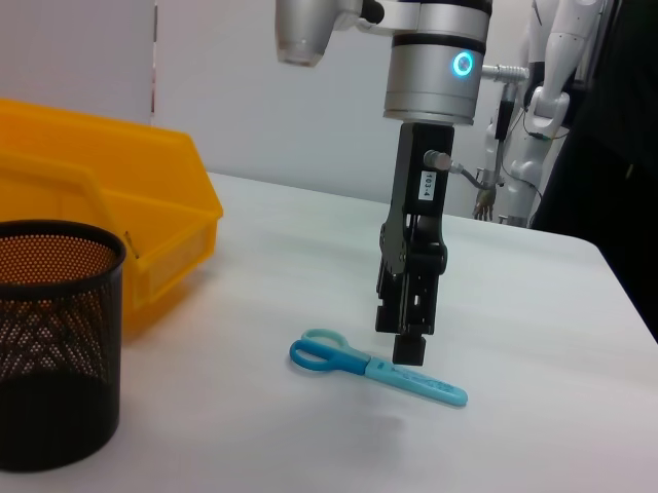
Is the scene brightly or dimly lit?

Brightly lit

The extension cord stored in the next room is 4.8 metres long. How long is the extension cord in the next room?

4.8 metres

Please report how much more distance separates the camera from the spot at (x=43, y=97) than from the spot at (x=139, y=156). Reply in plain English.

It's 27.9 centimeters deeper.

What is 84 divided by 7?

84 divided by 7 is 12.

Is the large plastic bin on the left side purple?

No, the large plastic bin on the left is yellow-orange.

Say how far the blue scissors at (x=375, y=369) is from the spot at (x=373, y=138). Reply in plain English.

Estimated: 46.4 centimeters.

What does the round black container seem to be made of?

It seems to be made of metal mesh.

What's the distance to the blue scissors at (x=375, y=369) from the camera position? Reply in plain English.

About 43.0 centimeters.

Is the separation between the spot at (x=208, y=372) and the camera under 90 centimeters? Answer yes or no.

Yes.

